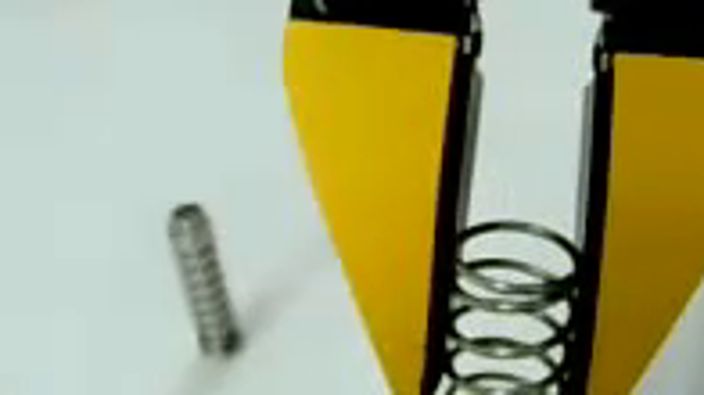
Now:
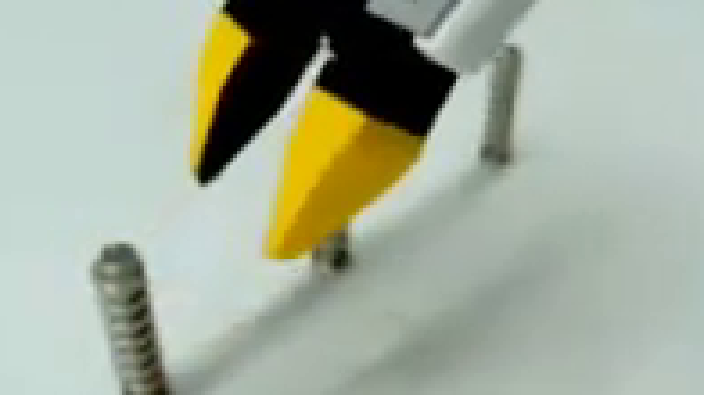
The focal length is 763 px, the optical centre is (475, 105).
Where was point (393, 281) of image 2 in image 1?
[297, 339]
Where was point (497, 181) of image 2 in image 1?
hidden
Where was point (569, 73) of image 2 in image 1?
hidden
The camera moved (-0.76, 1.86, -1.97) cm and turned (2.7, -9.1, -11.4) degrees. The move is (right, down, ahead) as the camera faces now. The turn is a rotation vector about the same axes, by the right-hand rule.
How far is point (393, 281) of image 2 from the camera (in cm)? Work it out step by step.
In image 1: (297, 339)
Lens distortion: too large to triangulate
Estimated depth: about 28.1 cm
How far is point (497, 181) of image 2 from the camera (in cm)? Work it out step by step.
In image 1: hidden, so can't triangulate
Estimated depth: about 35.8 cm
